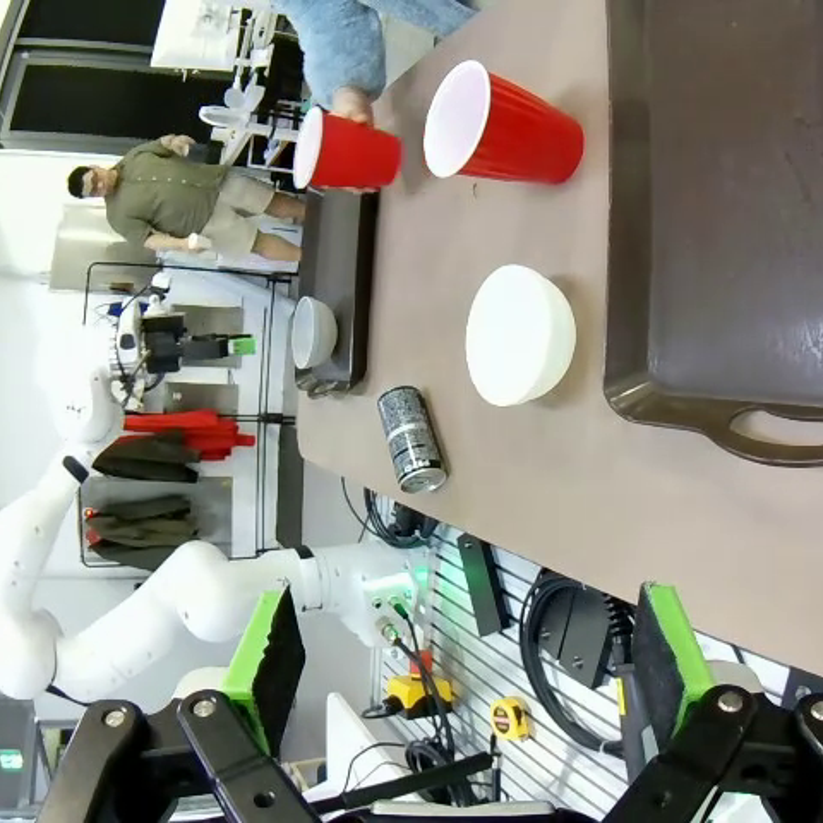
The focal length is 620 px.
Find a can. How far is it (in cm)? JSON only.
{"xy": [405, 420], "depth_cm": 66.4}
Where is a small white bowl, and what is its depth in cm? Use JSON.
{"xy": [520, 338], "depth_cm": 46.7}
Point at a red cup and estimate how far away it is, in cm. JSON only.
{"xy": [492, 129], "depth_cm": 41.6}
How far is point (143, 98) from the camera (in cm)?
271.7
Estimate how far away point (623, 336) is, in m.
0.416
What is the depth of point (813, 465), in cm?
27.6
